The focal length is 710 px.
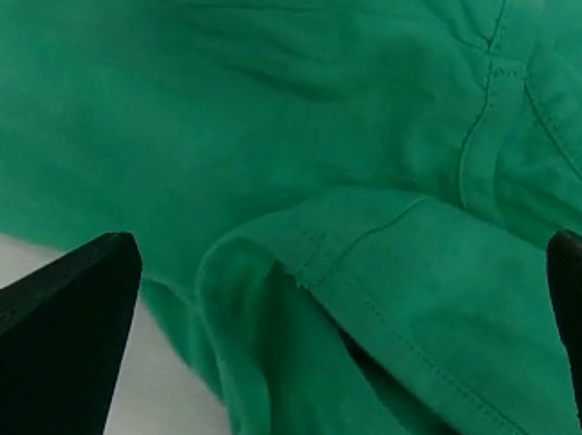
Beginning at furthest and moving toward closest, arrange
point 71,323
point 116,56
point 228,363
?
point 228,363, point 116,56, point 71,323

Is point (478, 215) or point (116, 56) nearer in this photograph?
point (116, 56)

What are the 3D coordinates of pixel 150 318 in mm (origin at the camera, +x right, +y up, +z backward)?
(-41, -29, -212)

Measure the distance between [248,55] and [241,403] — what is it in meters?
0.083

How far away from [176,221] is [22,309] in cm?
7.0

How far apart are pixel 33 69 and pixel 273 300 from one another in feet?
0.251

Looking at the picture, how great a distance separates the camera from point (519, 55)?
0.165 meters

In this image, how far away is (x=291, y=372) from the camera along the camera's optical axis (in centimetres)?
17.5

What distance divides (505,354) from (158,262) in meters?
0.088

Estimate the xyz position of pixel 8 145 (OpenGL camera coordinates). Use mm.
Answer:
(-66, 17, -168)

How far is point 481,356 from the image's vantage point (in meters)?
0.168

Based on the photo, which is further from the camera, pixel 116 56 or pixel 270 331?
pixel 270 331

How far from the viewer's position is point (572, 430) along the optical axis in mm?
161

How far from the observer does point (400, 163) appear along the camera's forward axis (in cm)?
17.5

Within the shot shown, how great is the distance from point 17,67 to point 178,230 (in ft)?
0.171

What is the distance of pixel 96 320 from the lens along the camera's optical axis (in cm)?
13.2

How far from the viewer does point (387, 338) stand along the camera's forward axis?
16.8 cm

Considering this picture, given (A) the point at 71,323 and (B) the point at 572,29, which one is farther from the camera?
(B) the point at 572,29

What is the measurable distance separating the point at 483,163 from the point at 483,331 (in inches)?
1.63

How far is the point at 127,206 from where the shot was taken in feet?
0.569

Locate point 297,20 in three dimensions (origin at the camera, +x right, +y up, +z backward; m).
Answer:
(0.001, 0.043, -0.153)

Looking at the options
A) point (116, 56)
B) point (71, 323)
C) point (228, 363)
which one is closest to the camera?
point (71, 323)

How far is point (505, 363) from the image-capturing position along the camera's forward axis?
167 millimetres
